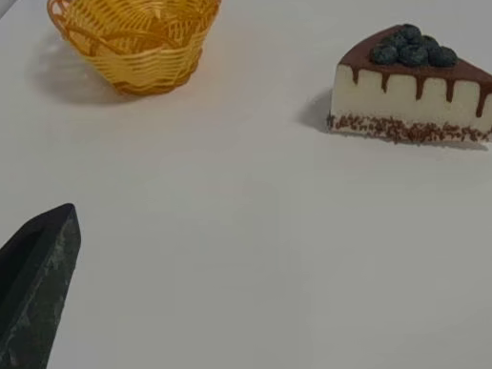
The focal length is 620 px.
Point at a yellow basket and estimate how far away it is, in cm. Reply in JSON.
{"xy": [132, 13], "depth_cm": 48.6}
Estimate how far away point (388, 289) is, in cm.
27.1
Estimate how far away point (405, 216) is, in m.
0.308
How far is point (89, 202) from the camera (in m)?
0.329
